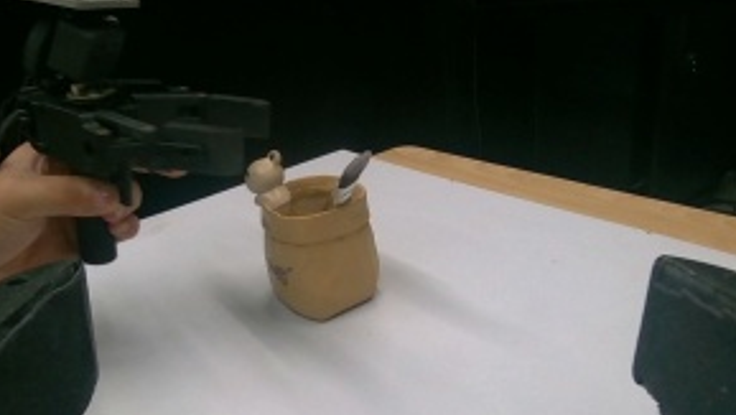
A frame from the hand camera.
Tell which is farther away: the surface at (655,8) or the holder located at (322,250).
surface at (655,8)
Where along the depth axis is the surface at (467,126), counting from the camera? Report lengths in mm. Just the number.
1632
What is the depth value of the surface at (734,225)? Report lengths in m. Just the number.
0.46
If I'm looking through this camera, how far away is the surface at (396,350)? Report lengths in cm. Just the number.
33
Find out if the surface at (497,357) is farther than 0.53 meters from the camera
nope
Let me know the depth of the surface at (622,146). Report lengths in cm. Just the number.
155
